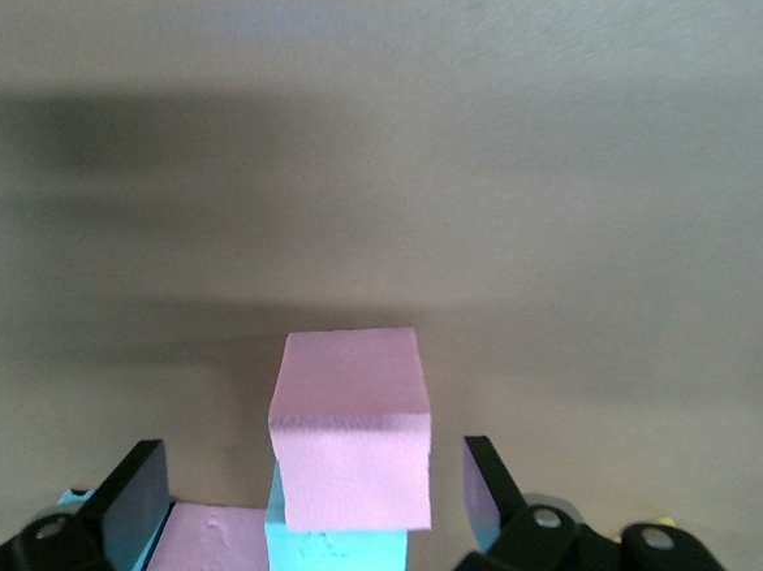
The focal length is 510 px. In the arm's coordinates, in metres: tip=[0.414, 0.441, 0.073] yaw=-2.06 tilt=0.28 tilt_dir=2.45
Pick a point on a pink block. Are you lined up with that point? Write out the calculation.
Pink block: at (352, 428)
Where the gripper would land: (321, 407)
Error right in the image ≈ 0.011 m
Error up in the image ≈ -0.003 m
Image right, in the arm's axes = (cos(yaw), sin(yaw)) = (cos(-2.06), sin(-2.06)) = (-0.470, -0.883)
Image up, in the arm's axes = (-sin(yaw), cos(yaw)) = (0.883, -0.470)
Move = error right × image right + error up × image up = 0.011 × (-0.470, -0.883) + (-0.003) × (0.883, -0.470) = (-0.008, -0.008) m
Goal = tip + move = (0.414, 0.441) + (-0.008, -0.008) = (0.406, 0.433) m
Distance to move = √((-0.008)² + (-0.008)²) = 0.011 m
Lined up (within 0.02 m)? 0.011 < 0.02, so yes
